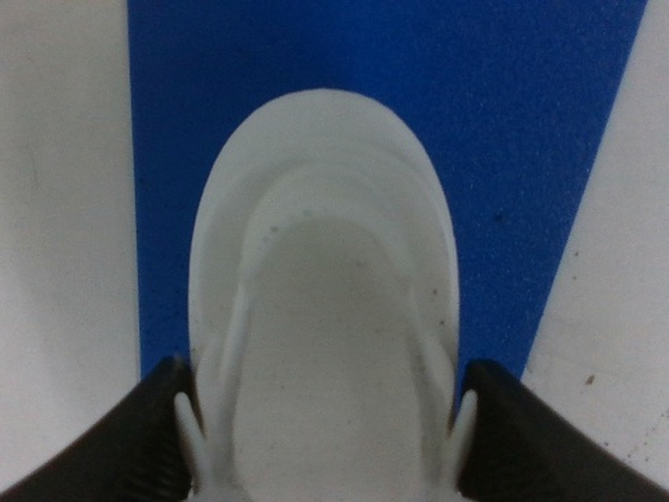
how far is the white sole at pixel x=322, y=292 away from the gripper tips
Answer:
Approximately 29 mm
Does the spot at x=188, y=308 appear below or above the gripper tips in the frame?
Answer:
Above
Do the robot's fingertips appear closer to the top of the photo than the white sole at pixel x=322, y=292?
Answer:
No
